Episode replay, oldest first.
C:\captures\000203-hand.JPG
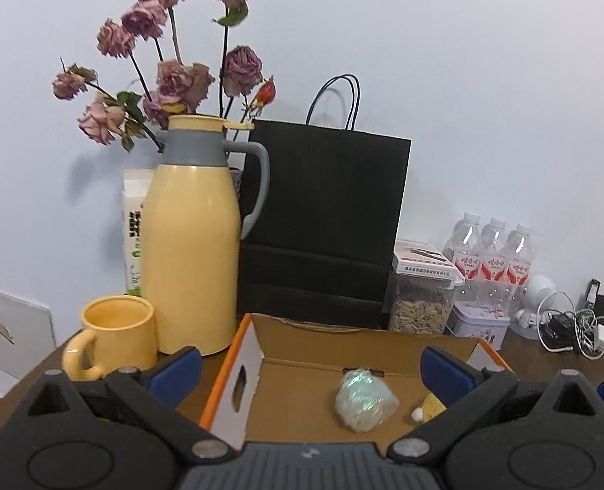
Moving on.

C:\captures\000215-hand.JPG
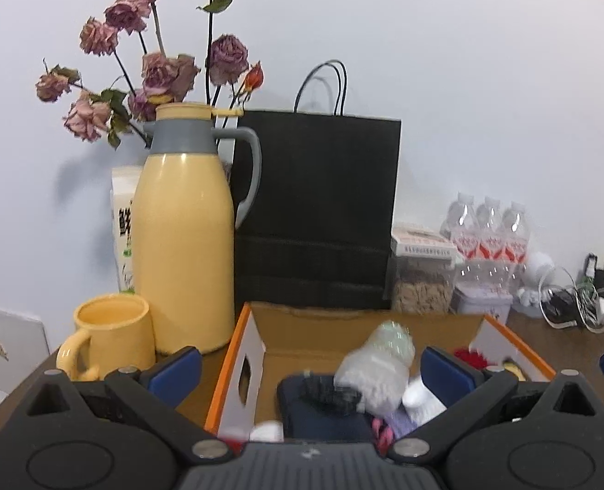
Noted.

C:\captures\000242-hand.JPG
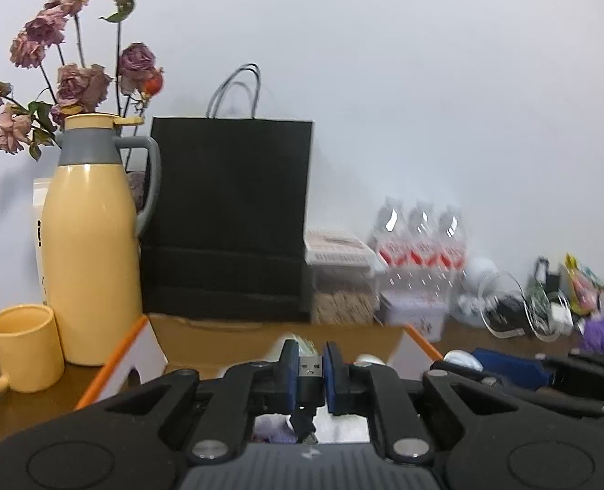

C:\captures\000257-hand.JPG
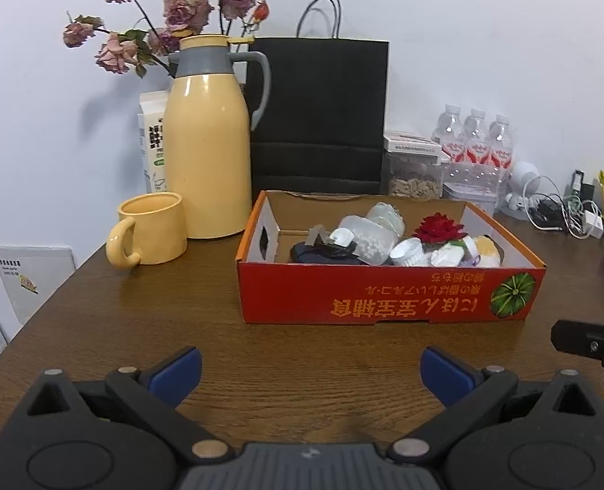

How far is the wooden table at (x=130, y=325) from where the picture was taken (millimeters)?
327
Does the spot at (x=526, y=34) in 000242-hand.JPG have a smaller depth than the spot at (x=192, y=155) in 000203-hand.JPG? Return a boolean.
False
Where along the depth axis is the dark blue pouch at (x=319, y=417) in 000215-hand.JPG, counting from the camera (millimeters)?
260
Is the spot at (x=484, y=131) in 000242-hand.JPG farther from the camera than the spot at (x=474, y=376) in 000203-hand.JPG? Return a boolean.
True
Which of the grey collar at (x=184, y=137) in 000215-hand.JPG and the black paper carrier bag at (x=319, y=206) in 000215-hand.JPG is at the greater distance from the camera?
black paper carrier bag
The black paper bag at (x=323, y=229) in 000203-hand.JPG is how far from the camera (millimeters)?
542
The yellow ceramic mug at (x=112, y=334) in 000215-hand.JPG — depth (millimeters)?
318
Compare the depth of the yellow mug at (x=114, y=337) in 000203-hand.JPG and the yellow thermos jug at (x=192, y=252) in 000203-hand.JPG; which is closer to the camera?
yellow mug
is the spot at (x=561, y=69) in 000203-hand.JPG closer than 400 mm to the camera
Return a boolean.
False
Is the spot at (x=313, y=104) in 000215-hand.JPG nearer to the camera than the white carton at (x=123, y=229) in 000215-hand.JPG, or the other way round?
white carton at (x=123, y=229) in 000215-hand.JPG
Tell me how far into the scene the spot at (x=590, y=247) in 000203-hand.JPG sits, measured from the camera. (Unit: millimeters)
613
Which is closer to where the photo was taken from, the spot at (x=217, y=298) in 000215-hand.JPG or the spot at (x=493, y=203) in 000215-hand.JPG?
spot at (x=217, y=298) in 000215-hand.JPG
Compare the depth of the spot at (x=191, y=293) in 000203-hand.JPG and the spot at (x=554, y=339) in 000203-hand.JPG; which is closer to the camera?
spot at (x=191, y=293) in 000203-hand.JPG
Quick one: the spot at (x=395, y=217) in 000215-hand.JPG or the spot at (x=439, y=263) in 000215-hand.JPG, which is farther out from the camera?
spot at (x=395, y=217) in 000215-hand.JPG
